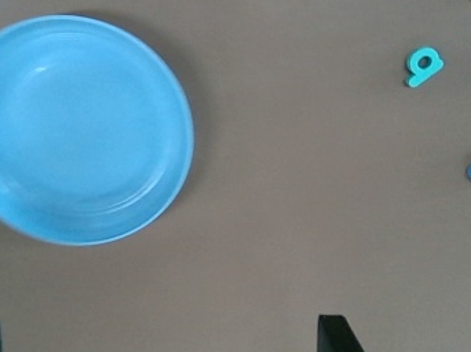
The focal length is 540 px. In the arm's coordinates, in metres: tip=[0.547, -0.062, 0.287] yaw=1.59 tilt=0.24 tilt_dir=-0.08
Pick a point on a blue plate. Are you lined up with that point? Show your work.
Blue plate: at (70, 132)
Spot straight below the gripper: (190, 86)
Offset right in the image ≈ -0.102 m
Offset up in the image ≈ -0.037 m
Image right, in the arm's axes = (cos(yaw), sin(yaw)) = (cos(1.59), sin(1.59)) = (-0.019, 1.000)
Image up, in the arm's axes = (-sin(yaw), cos(yaw)) = (-1.000, -0.019)
Move = offset right × image right + offset up × image up = -0.102 × (-0.019, 1.000) + (-0.037) × (-1.000, -0.019) = (0.039, -0.101) m
Goal = tip + move = (0.547, -0.062) + (0.039, -0.101) = (0.586, -0.163) m
Distance to move = √(0.039² + (-0.101)²) = 0.108 m
Lined up (within 0.02 m)? 0.108 ≥ 0.02, so no
